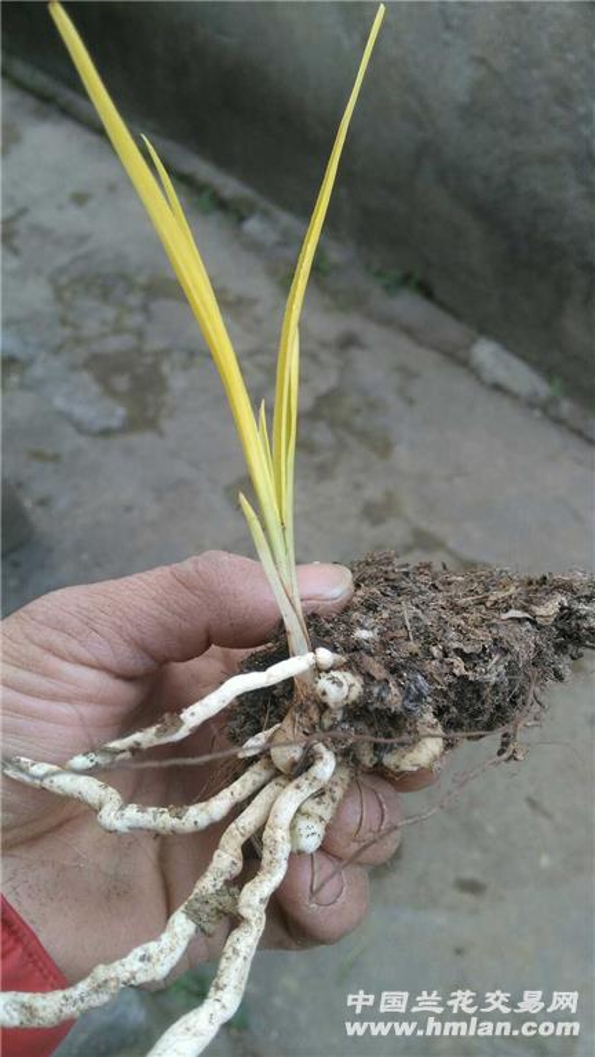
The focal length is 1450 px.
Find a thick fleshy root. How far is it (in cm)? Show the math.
Position in the image: (199, 712)
Edges: (69, 770), (328, 651)
Size in pixels = √((328 - 69)² + (770 - 651)²) = 285 px
Actual size ≈ 7.5 cm
Depth = focal length × actual size / size in pixels = 1450 × 7.5 / 285 = 38.2 cm
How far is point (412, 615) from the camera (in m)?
0.399
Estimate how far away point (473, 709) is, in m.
0.399
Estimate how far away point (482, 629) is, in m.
0.397
